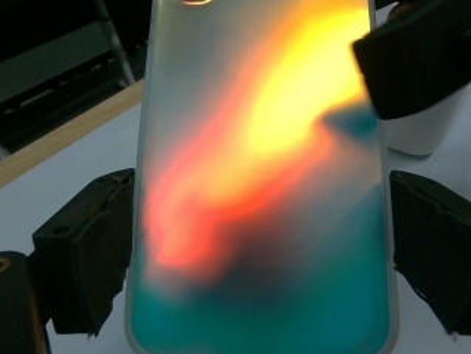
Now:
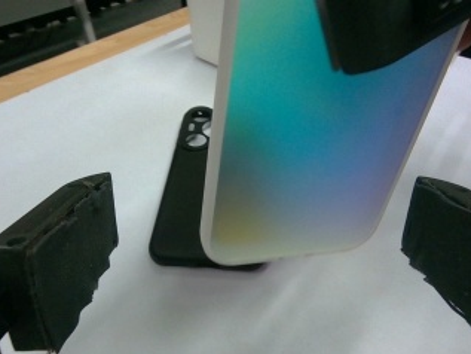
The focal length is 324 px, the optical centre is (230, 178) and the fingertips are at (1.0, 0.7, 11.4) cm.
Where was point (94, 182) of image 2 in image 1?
[104, 281]
